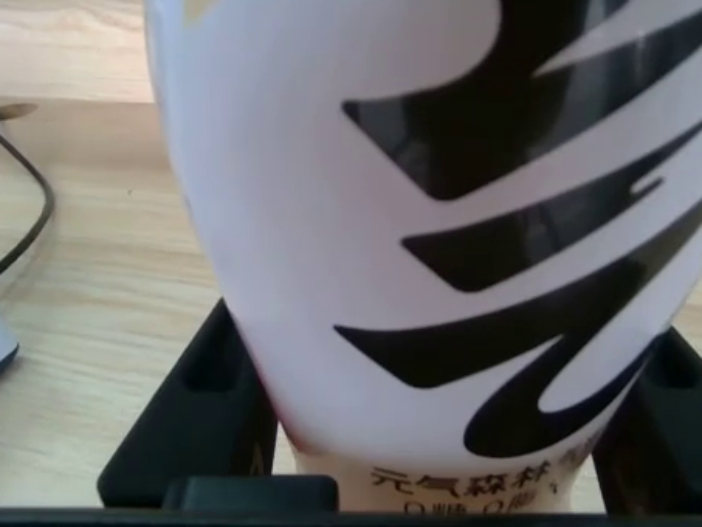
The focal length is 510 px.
depth of the point at [691, 510]: 0.062 metres.
farther from camera (the point at [86, 42] vs the point at [498, 363]): The point at [86, 42].
which farther the point at [182, 389] or the point at [157, 247]: The point at [157, 247].
measured depth of the point at [16, 146]: 0.469 metres.
the point at [231, 436] depth (from camera): 0.076 metres.
